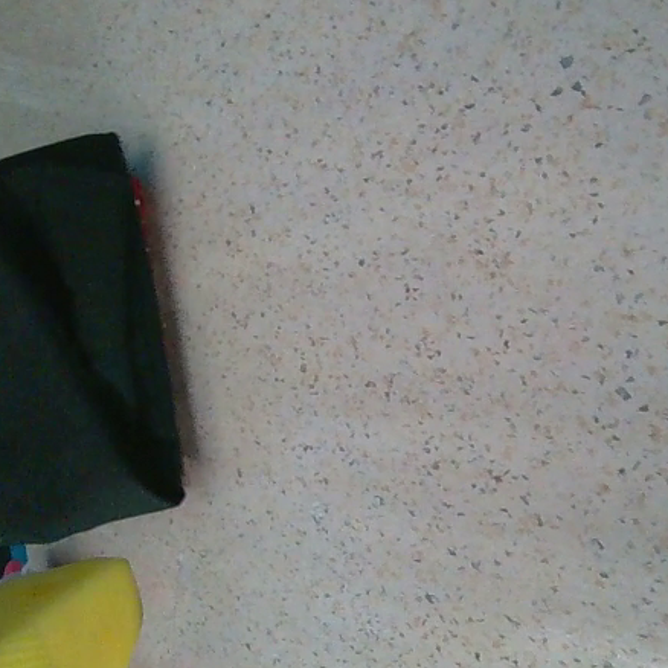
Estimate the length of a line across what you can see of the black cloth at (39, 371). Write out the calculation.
Real span ≈ 21.4 cm
Edges: (10, 159), (62, 536)
Span in the image = √((62 − 10)² + (536 − 159)²) = 381 px
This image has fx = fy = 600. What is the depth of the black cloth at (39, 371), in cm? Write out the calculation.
Depth = focal length × real span / span in the image = 600 × 21.4 / 381 = 33.7 cm
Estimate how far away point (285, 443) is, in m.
0.299
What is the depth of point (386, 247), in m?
0.242
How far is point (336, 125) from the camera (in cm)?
25.2
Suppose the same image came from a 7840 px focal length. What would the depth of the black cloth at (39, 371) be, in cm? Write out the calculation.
Depth = focal length × real span / span in the image = 7840 × 21.4 / 381 = 440.4 cm
